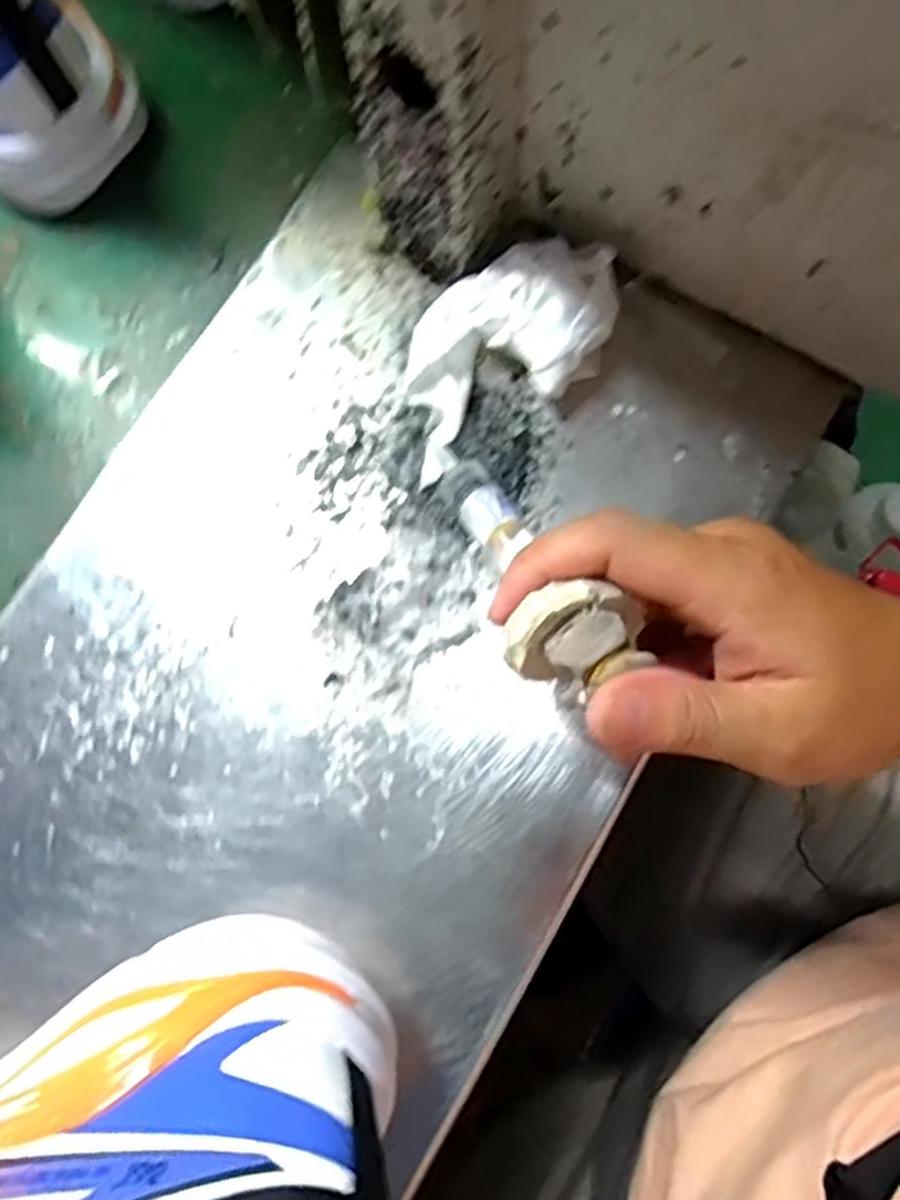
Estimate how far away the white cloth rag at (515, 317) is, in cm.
31.7
